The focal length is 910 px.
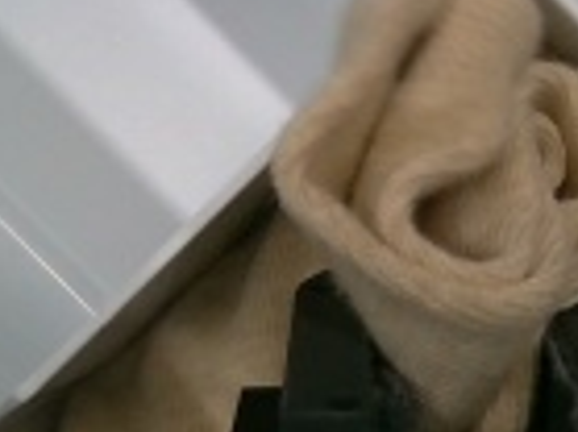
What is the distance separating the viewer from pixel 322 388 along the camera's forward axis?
0.076 meters

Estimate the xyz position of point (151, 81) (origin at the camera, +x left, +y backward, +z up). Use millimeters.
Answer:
(22, -150, 22)

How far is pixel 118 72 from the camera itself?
0.492 ft

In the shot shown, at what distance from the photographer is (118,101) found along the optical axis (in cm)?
15.0

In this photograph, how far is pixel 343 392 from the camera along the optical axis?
0.248 feet

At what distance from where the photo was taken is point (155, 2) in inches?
5.92

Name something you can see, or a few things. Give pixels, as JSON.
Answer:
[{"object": "bunched beige knitted cloth", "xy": [488, 180]}]

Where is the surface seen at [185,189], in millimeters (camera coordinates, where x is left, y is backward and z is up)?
(16, -149, 4)

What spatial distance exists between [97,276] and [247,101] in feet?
0.122

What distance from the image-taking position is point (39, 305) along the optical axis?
0.485 feet

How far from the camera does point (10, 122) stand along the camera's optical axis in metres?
0.150

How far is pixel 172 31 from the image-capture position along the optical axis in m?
0.150
